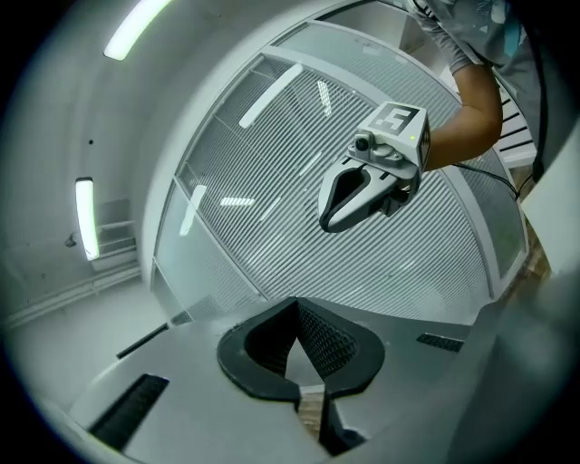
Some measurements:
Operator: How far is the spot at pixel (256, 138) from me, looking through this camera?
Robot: about 69.8 centimeters
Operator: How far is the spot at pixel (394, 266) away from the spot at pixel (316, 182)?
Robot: about 61.1 centimeters
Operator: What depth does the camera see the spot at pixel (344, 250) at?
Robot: about 69.3 centimeters
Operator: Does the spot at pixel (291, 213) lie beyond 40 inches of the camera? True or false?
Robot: false
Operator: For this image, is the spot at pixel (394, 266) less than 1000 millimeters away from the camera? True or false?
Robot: true
